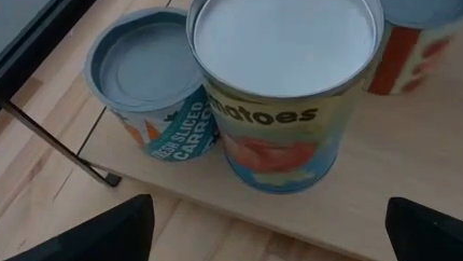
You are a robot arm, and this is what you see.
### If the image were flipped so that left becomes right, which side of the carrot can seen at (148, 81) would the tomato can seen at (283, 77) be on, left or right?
left

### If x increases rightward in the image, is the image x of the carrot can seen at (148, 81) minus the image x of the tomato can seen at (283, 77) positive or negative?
negative

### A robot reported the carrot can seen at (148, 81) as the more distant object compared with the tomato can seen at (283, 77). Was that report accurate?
yes

